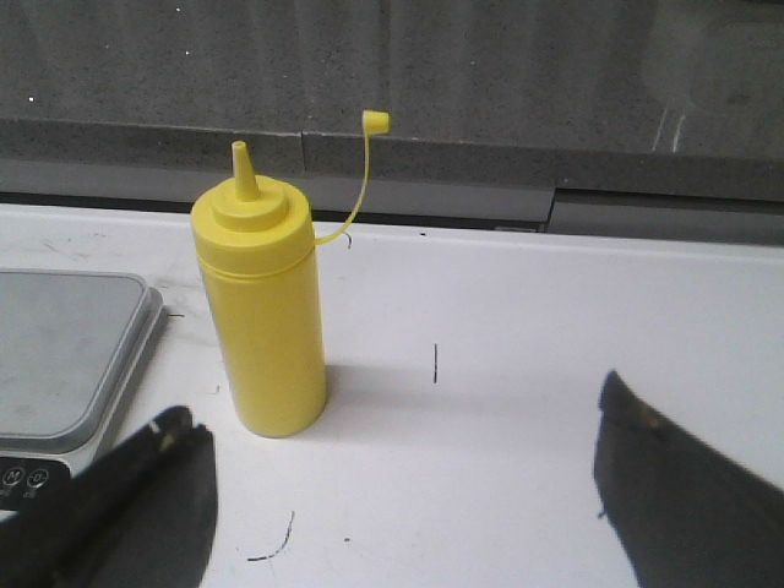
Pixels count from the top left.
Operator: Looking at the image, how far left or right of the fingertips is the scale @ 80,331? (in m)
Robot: left: 0.214 metres
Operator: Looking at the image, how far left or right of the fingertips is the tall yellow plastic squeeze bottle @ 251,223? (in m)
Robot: left: 0.071 metres
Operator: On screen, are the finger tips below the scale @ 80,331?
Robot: yes
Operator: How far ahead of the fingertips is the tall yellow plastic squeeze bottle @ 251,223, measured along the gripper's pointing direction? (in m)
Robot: about 0.185 metres
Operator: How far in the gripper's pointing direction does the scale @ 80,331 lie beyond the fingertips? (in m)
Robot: about 0.274 metres
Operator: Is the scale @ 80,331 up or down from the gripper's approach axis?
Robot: down
